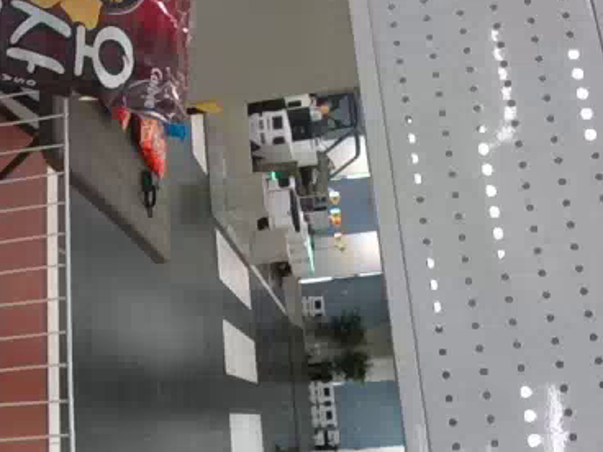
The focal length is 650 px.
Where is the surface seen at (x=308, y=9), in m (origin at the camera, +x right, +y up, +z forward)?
(0.018, 0.690, 2.123)

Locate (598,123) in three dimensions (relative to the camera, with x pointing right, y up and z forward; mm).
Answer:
(210, 72, 490)

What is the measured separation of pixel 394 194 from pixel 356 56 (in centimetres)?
11.7

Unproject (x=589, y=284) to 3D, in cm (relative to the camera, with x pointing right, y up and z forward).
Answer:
(19.4, -4.1, 46.0)

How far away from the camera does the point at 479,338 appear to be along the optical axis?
1.496ft

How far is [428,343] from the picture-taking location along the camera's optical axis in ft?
1.503

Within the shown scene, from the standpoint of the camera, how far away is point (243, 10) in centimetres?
212.5

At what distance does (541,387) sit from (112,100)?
1.253ft

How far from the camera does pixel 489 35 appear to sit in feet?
1.688

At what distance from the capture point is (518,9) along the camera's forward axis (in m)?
0.518

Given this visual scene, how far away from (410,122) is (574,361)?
205mm

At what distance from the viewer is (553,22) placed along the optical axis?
0.513 metres

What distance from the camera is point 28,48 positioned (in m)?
0.478

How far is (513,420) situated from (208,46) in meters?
2.046

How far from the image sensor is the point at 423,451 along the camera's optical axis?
0.438 meters

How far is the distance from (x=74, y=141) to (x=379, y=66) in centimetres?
91.5

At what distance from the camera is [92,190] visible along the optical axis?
1.349 metres
